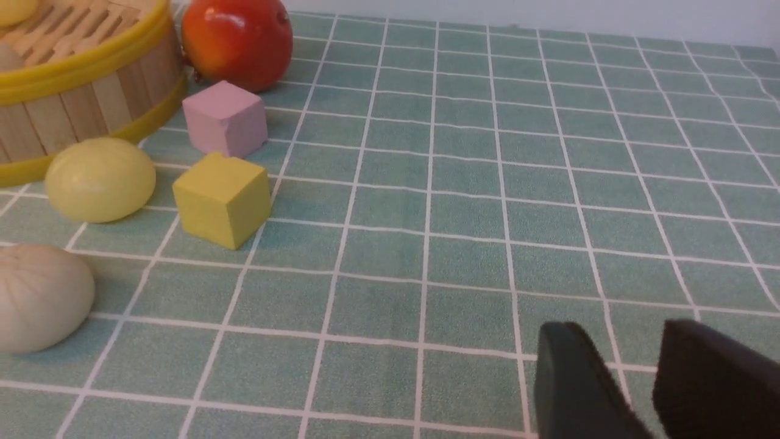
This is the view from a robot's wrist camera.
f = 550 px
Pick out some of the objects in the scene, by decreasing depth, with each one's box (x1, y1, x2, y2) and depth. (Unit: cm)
1. red tomato: [182, 0, 293, 93]; 37.4 cm
2. pink cube: [183, 81, 268, 159]; 33.5 cm
3. yellow wooden basket: [0, 0, 188, 187]; 31.8 cm
4. yellow potato: [44, 138, 156, 223]; 29.4 cm
5. yellow cube: [172, 152, 272, 250]; 27.9 cm

